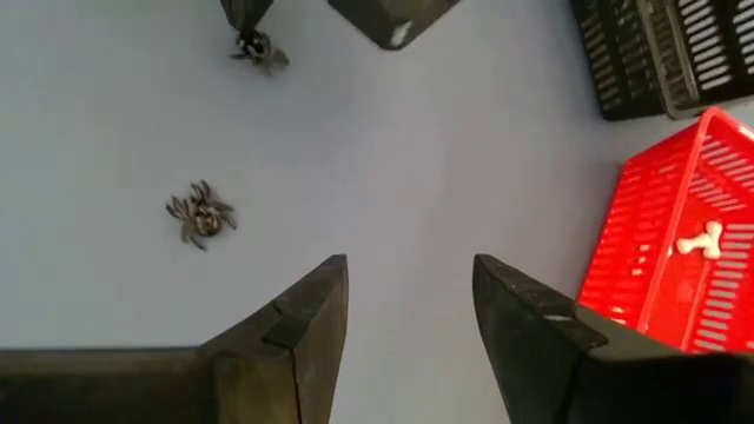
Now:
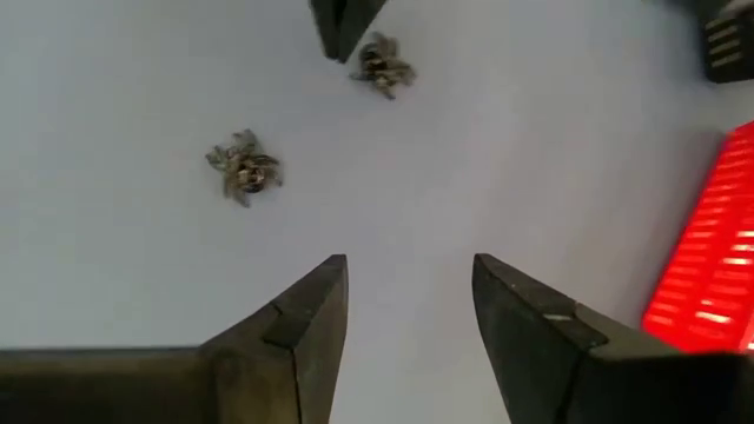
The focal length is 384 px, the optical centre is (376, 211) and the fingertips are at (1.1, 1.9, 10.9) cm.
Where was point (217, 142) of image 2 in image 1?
[175, 193]
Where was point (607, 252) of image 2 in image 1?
[534, 266]
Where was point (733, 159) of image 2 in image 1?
[629, 184]
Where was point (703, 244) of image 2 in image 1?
[611, 255]
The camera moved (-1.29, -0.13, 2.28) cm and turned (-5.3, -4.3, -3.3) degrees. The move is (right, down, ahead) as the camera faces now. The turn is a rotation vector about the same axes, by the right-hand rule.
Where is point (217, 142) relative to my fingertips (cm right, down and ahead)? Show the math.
Match in image 1: (175, 193)
Lens distortion: small
Without the rotation = (175, 193) rotated by (5.3, 4.3, 3.3) degrees = (211, 148)
Parallax in x = 211 - 217 = -6 px, too small to triangulate
Depth: about 17.1 cm
Right of the camera = (x - centre x) * depth / focal length = (217 - 376) * 17.1 / 384 = -7.1 cm
Down from the camera = (y - centre y) * depth / focal length = (142 - 211) * 17.1 / 384 = -3.1 cm
Offset = (right, down, depth) - fingertips = (-7.1, -3.1, 17.1) - (1.1, 1.9, 10.9) = (-8.2, -5.0, 6.2) cm
Would closing now pinch that exact spot? no
